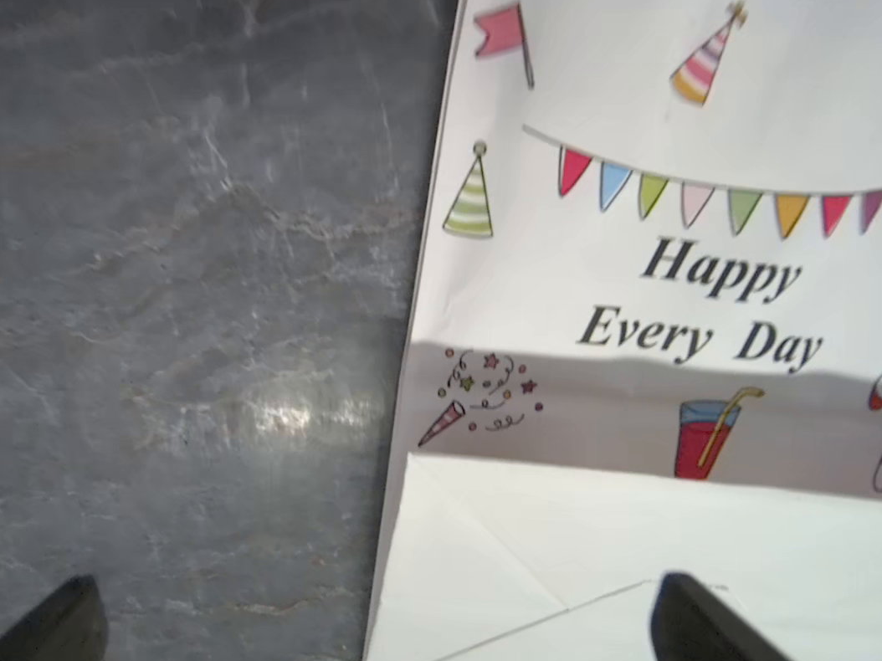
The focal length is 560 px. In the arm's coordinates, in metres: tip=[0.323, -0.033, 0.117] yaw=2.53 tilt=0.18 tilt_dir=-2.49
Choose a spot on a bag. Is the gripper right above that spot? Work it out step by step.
Bag: pixel (759, 180)
Going straight down, the gripper lands at: (350, 349)
Gap right in the image ≈ 0.134 m
Gap up in the image ≈ 0.055 m
Image right, in the arm's axes = (cos(yaw), sin(yaw)) = (cos(2.53), sin(2.53)) = (-0.819, 0.574)
Image up, in the arm's axes = (-sin(yaw), cos(yaw)) = (-0.574, -0.819)
Move = gap right × image right + gap up × image up = 0.134 × (-0.819, 0.574) + 0.055 × (-0.574, -0.819) = (-0.141, 0.032) m
New position = tip + move = (0.323, -0.033) + (-0.141, 0.032) = (0.182, -0.001) m
Distance to move = √((-0.141)² + 0.032²) = 0.145 m
Lined up (within 0.02 m)? 0.145 ≥ 0.02, so no
